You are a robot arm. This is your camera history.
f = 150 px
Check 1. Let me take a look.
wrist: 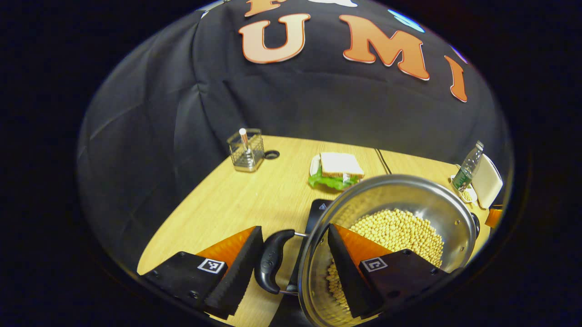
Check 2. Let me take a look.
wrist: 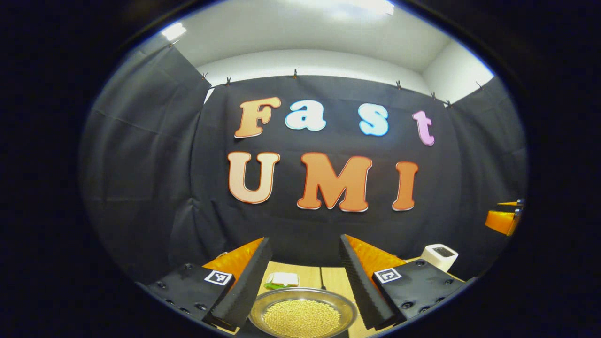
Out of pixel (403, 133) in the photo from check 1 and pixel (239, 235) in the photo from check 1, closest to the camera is pixel (239, 235) in the photo from check 1.
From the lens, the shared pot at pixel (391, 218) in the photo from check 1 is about 17 cm away.
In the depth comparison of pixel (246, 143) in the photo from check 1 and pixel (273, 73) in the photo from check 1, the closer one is pixel (246, 143) in the photo from check 1.
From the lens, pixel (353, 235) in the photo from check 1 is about 11 cm away.
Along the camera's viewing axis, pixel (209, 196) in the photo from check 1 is 32 cm out.
